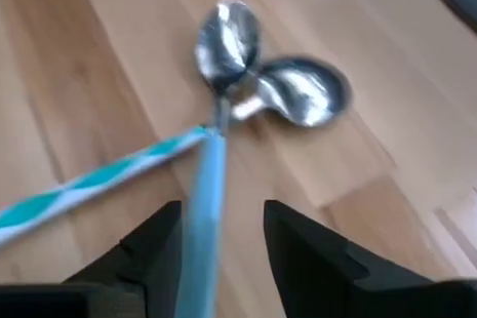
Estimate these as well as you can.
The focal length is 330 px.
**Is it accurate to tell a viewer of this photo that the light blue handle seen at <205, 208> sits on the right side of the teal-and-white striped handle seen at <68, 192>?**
Yes.

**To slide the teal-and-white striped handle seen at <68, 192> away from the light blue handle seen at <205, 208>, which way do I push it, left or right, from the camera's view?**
Left.

